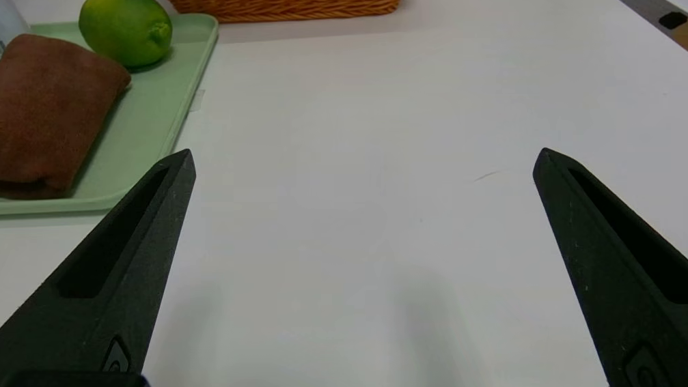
camera distance: the spot at pixel (156, 115) less than the spot at pixel (247, 278)? Yes or no? No.
Depth estimate for the spot at pixel (76, 358), please. A rough figure will do. Approx. 7 cm.
Judging from the image, how far is the spot at pixel (247, 278) from the spot at pixel (447, 125)? A rough figure will do. Approx. 17 cm.
Estimate the real-world distance between the spot at pixel (0, 64) and the spot at pixel (156, 115). A rough figure will do. Approx. 10 cm.
Using depth, how far is the spot at pixel (427, 313) from the spot at pixel (231, 242)? A rough figure will do. Approx. 10 cm.
Identify whichever of the spot at pixel (427, 313) and the spot at pixel (231, 242) lies farther from the camera. The spot at pixel (231, 242).
Estimate the camera's range to the spot at pixel (447, 125). A rough figure will do. Approx. 30 cm.
What's the distance from my viewpoint to the spot at pixel (0, 64)? A rough figure will do. Approx. 27 cm.
